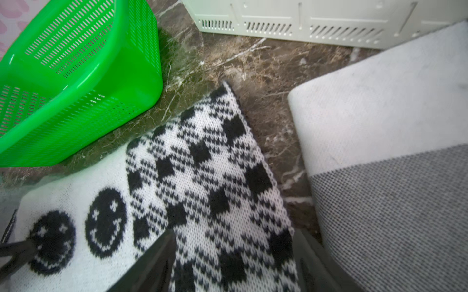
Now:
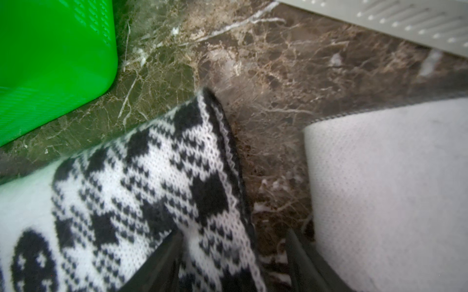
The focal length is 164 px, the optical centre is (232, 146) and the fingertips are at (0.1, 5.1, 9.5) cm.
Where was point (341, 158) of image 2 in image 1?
[308, 102]
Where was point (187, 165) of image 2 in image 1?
[219, 114]
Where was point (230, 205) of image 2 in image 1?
[246, 130]
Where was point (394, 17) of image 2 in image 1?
[327, 34]
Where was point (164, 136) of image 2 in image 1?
[205, 104]
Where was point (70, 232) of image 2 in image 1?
[139, 178]
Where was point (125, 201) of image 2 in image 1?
[180, 145]
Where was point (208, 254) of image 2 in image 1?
[235, 162]
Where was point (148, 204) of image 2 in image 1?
[194, 144]
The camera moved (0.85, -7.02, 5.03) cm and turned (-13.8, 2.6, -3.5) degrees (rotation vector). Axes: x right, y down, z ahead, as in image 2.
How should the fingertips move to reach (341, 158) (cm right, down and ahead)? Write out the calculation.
Match in image 1: (308, 102)
Lens distortion: small, but non-square pixels can throw off triangulation
Estimated depth ≈ 8.2 cm
Right of the camera = (x − centre x) × depth / focal length = (341 − 232) × 8.2 / 164 = 5.4 cm
Down from the camera = (y − centre y) × depth / focal length = (158 − 146) × 8.2 / 164 = 0.6 cm
Offset = (right, down, depth) − fingertips = (5.4, 0.6, 8.2) − (0.1, 5.1, 9.5) = (5.3, -4.5, -1.3) cm
Between the fingers? no
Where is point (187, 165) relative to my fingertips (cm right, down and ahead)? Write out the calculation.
Match in image 1: (219, 114)
Lens distortion: small
Without the rotation = (219, 114) rotated by (13.8, -2.6, 3.5) degrees = (213, 69)
Parallax in y = 69 − 165 = -96 px
Pixels from centre = 69 − 146 = -77 px
Depth = (focal length × move down − pixels from centre × move ahead) / parallax = (164 × (-7.02) − (-77) × 5.03) / (-96) = (-1151.28 − (-387.31)) / (-96) = -763.97 / (-96) = 8.0 cm
Right of the camera = (x − centre x) × depth / focal length = (187 − 232) × 8.0 / 164 = -2.2 cm
Down from the camera = (y − centre y) × depth / focal length = (165 − 146) × 8.0 / 164 = 0.9 cm
Offset = (right, down, depth) − fingertips = (-2.2, 0.9, 8.0) − (0.1, 5.1, 9.5) = (-2.3, -4.2, -1.5) cm
Between the fingers? no
